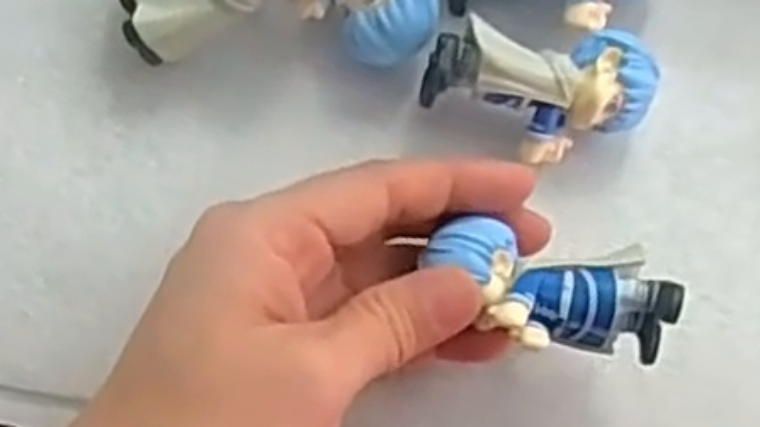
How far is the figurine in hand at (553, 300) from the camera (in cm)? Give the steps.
Endpoints: (419, 256), (677, 323)
Real size ≈ 6.5 cm
Apparent size = √((677 − 419)² + (323 − 256)²) = 267 px
Focal length ≈ 1130 px
Depth = focal length × real size / apparent size = 1130 × 6.5 / 267 = 27.5 cm
